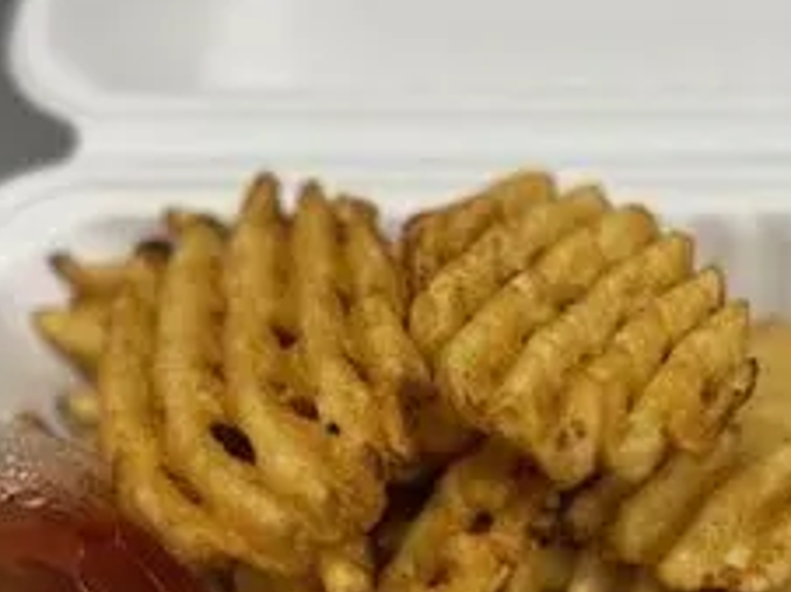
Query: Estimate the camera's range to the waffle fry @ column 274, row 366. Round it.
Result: 48cm
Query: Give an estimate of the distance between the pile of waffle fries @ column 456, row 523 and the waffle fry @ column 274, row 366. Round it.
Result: 4cm
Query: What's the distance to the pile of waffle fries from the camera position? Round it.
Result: 48cm
